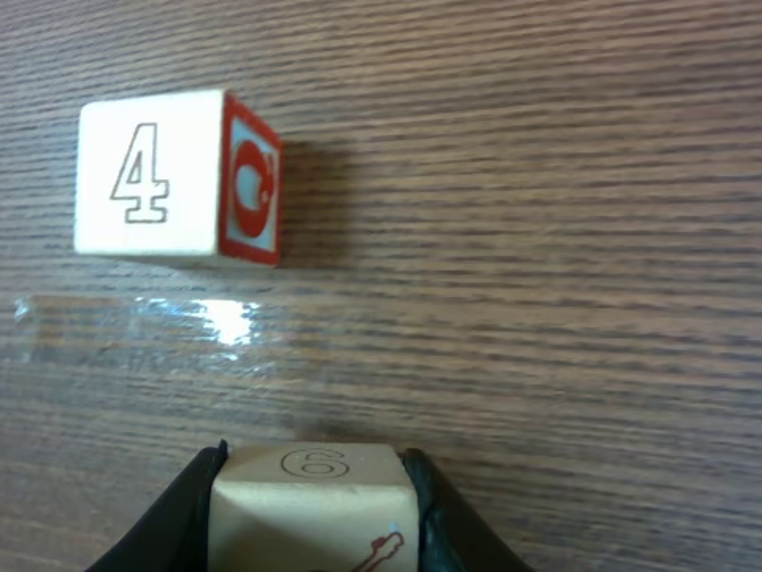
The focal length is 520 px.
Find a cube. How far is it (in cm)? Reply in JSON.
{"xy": [180, 169], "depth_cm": 9.0}
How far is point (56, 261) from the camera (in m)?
0.135
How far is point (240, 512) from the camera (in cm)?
7.6
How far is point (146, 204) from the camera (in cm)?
9.1
